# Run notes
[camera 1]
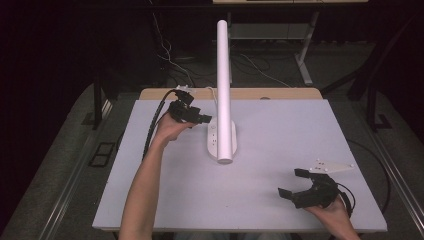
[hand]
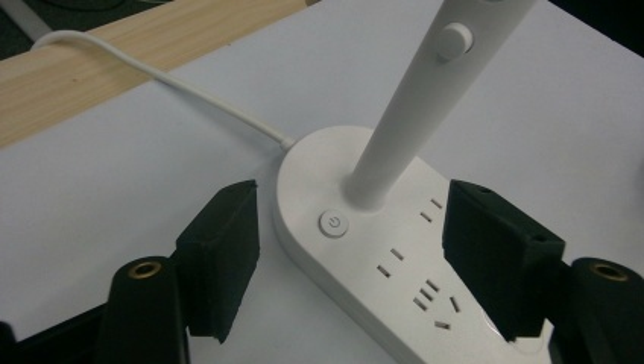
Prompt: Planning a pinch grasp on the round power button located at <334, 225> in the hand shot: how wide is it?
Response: Roughly 1.6 cm

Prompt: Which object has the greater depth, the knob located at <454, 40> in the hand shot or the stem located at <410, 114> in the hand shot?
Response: The stem

